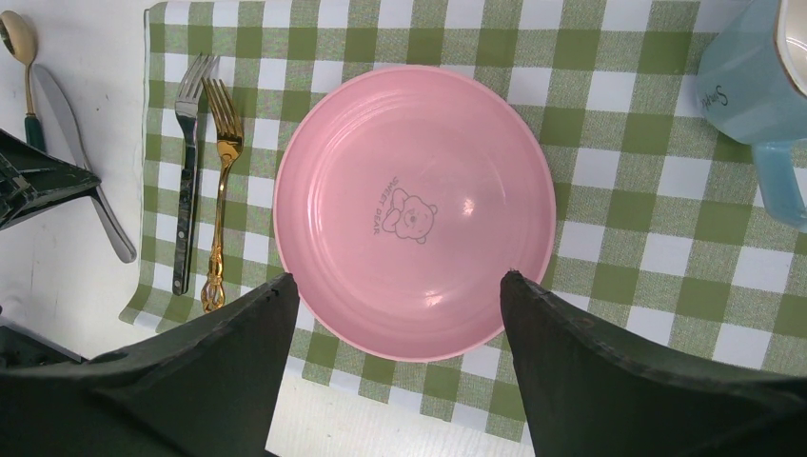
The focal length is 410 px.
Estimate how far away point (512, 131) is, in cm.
25.6
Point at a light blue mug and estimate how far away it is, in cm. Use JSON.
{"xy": [762, 86], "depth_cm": 15.6}
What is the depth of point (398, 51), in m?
0.30
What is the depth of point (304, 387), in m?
0.35
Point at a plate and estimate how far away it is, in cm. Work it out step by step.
Location: (414, 210)
Opposite edges: (325, 327), (498, 97)
Size in pixels = √((498 − 325)² + (327 − 97)²) = 288 px
Real size ≈ 20.0 cm
Depth = focal length × real size ÷ size in pixels = 410 × 20.0 ÷ 288 = 28.5 cm
